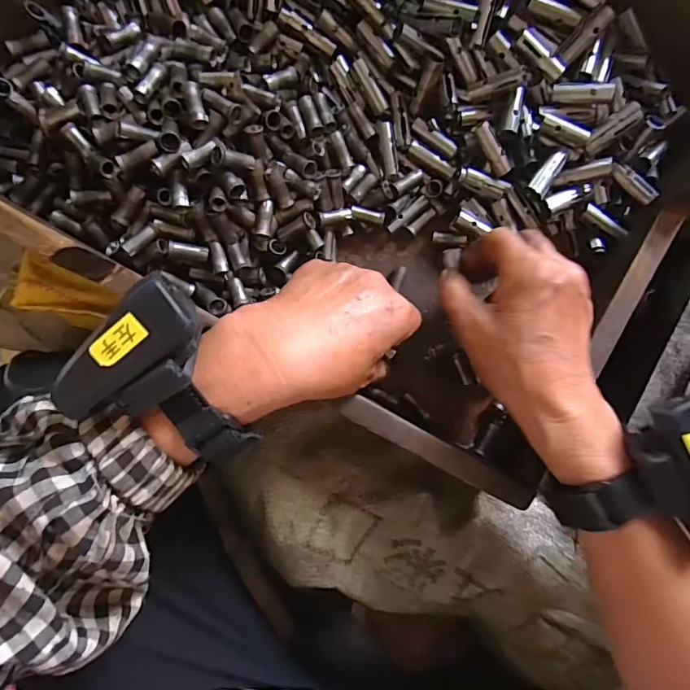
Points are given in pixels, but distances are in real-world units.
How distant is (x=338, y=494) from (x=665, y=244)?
28.2cm

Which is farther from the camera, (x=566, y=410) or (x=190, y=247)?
(x=190, y=247)

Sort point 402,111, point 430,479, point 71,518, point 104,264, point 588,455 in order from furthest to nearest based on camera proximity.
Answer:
point 430,479
point 402,111
point 104,264
point 588,455
point 71,518

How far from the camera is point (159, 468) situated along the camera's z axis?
8.94 inches

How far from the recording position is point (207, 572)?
1.224 feet

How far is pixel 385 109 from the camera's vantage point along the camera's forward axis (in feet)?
1.080

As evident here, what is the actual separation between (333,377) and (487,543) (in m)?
0.193

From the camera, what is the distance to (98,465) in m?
0.221

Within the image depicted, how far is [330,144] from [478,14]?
4.76 inches

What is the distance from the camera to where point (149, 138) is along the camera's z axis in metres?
0.278

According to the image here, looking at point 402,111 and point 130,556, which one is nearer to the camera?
point 130,556

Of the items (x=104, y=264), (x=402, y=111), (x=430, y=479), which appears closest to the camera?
(x=104, y=264)

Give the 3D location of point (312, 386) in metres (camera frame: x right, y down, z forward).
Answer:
(-0.017, 0.021, 0.241)

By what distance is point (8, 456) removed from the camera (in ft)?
0.770

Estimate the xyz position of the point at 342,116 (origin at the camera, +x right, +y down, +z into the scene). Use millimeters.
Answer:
(-1, -157, 322)

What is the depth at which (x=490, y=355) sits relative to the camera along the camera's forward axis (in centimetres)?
26.3

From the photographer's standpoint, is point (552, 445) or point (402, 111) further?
point (402, 111)

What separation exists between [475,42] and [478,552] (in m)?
0.352

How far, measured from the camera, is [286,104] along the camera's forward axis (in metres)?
0.304

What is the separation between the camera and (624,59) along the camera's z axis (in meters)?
0.320

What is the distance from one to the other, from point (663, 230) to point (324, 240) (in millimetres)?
225

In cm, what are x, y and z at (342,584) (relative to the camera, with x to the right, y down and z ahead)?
(-0.2, 17.8, 34.8)

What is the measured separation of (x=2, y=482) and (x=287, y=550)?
0.641ft
